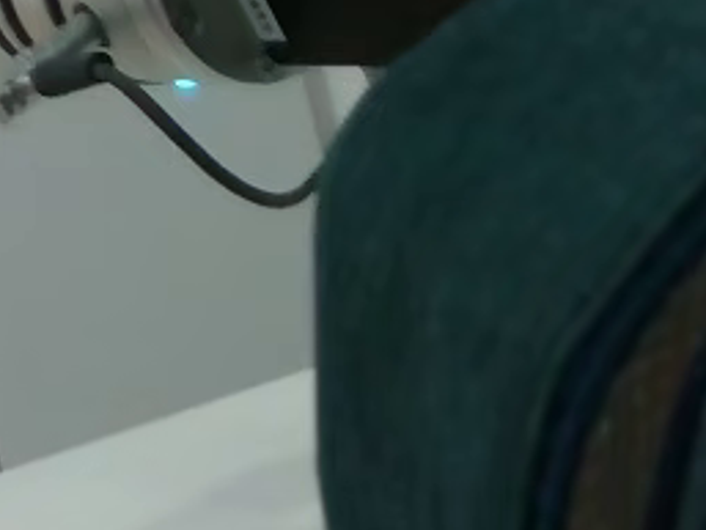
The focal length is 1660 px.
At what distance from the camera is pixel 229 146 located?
1.41 meters

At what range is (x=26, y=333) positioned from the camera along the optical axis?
1.44 metres

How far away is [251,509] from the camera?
639 millimetres

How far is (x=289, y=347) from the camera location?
1.47m

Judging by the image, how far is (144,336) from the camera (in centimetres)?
145.6

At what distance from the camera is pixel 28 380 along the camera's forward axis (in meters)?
1.45
